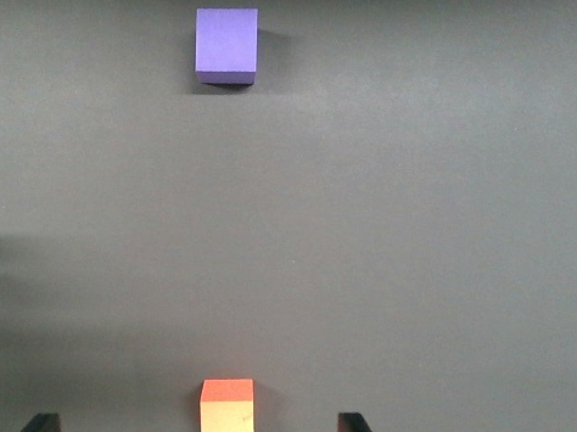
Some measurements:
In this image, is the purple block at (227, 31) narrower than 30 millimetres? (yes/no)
No
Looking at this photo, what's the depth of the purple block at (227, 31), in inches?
~18.6 inches
